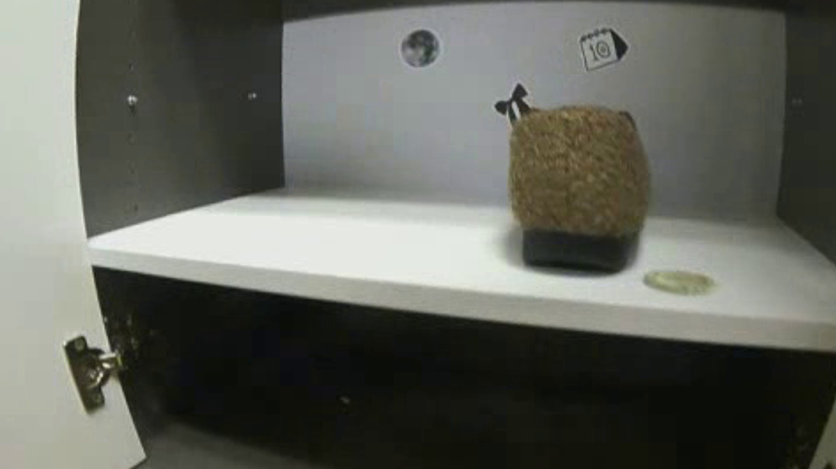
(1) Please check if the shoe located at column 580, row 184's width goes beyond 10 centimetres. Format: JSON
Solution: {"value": false}
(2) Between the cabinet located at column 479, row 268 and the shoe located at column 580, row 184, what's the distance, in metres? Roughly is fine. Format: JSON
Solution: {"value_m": 0.07}
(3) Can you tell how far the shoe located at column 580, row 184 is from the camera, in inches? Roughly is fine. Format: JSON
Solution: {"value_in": 10}
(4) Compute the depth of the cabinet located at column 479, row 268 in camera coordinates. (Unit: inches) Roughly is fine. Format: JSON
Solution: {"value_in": 11}
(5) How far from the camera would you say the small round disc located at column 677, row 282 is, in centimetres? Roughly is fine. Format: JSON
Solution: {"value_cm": 26}
